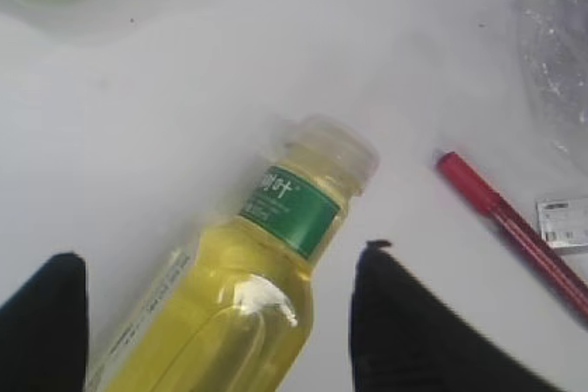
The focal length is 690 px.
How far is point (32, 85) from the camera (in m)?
0.332
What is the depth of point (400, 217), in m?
0.352
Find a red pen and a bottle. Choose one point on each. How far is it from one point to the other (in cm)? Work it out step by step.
Red pen: pixel (452, 166), depth ≈ 34.9 cm
Bottle: pixel (190, 373), depth ≈ 27.6 cm
Difference in the image plane ≈ 15.1 cm
Depth difference = 34.9 - 27.6 = 7.3 cm
Total distance = √(difference in the image plane² + depth difference²) = √(15.1² + 7.3²) = 16.8 cm
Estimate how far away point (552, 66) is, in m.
0.373
